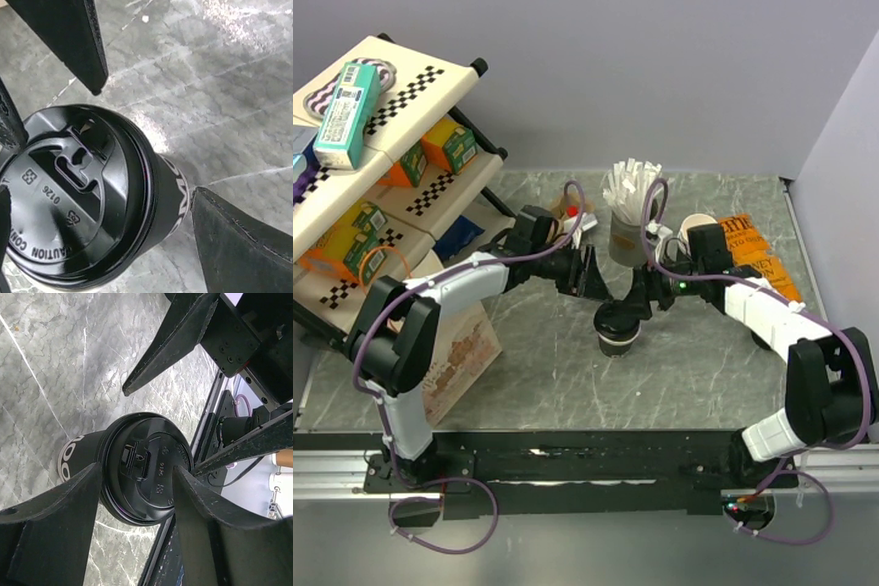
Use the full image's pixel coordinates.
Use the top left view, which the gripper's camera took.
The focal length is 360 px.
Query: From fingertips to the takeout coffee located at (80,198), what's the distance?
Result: 1.4 centimetres
